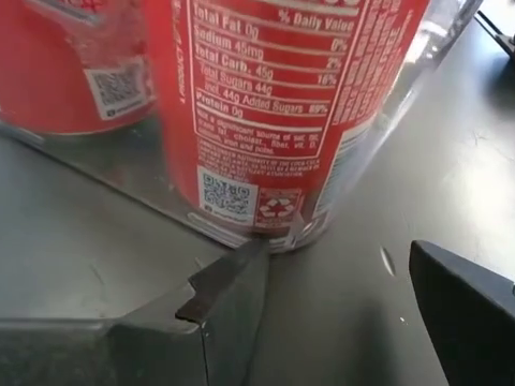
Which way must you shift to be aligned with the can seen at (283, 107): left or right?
Left!
